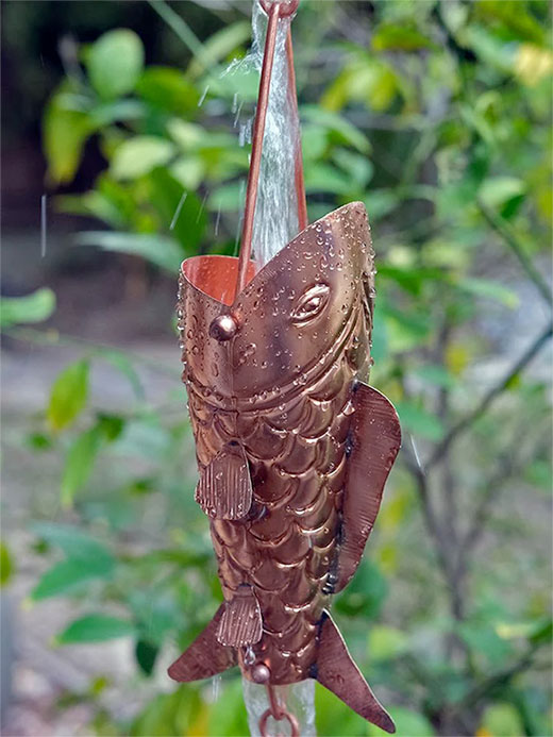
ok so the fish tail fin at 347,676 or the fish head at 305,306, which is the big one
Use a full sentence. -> Regardless of how they appear in the image, the bigger of the fish tail fin at 347,676 and the fish head at 305,306 is the fish head.
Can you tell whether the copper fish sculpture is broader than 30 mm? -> Yes.
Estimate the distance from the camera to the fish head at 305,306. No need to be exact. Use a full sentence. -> The fish head at 305,306 lies at roughly 377 mm from the camera.
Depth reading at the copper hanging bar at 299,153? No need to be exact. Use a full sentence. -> The camera sees the copper hanging bar at 299,153 at a depth of 426 mm.
